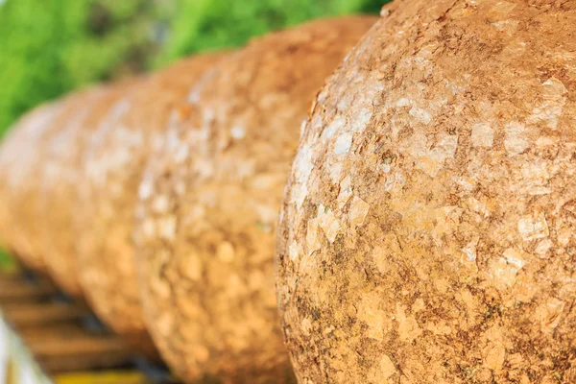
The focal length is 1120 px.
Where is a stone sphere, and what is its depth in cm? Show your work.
Pixel: (119, 195)
Edges: (99, 316), (154, 74)
Apparent size = sqrt((154 - 99)**2 + (316 - 74)**2) = 248 px
Actual size ~ 40.0 cm
Distance from the camera = focal length * actual size / apparent size = 1120 * 40.0 / 248 = 180.6 cm
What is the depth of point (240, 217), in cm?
140.0
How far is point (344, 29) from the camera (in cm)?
144.4
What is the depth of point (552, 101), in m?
1.037
